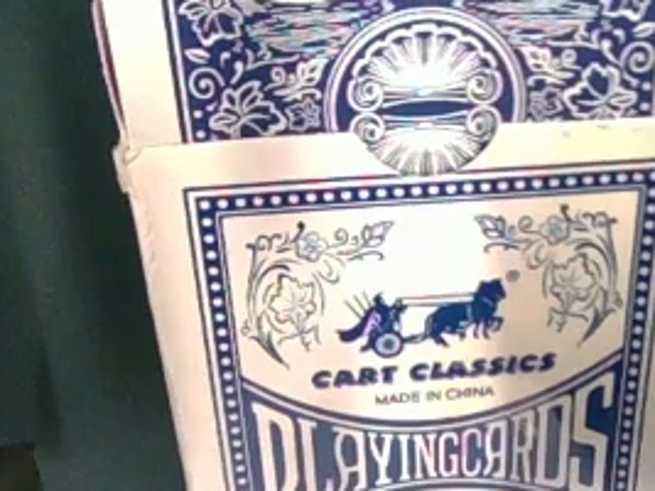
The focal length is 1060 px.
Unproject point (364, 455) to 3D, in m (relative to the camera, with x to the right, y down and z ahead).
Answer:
(0.005, 0.027, 0.136)

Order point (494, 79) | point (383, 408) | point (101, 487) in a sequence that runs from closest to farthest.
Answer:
point (494, 79) < point (383, 408) < point (101, 487)

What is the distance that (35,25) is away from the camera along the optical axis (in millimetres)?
126

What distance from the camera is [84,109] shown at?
131 mm

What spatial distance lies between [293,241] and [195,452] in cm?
3.3

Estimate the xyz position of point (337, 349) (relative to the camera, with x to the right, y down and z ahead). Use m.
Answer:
(0.001, 0.013, 0.128)

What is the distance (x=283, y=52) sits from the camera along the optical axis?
11.1cm

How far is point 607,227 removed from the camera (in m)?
0.121

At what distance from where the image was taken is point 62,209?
13.8cm

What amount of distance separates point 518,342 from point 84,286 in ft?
0.192

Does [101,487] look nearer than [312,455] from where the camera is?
No

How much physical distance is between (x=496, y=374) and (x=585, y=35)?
43mm

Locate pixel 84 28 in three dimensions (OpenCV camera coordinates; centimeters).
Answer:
(-2.8, -2.5, 12.7)

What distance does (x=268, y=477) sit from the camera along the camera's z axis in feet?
0.451

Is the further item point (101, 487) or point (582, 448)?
point (101, 487)

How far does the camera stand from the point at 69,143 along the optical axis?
0.439 feet

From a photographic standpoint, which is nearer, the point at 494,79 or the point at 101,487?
the point at 494,79

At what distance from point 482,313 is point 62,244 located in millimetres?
56

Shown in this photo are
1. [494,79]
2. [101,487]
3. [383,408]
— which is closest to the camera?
[494,79]

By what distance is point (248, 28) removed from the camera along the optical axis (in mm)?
110

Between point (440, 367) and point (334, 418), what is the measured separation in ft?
0.050

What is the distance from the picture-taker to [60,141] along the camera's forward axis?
0.133 metres
